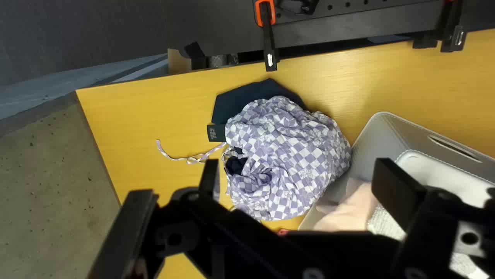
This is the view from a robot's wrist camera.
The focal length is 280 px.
**From the camera, how far is the crumpled purple-and-white checkered cloth at pixel (289, 150), in centimetres?**
~53.8 cm.

**Any idea how wide the crumpled purple-and-white checkered cloth at pixel (289, 150) is, in centimetres?**
~23.8 cm.

**Can you tell how far the dark navy cloth at pixel (243, 97) is from the camera, in centimetres?**
~60.2 cm.

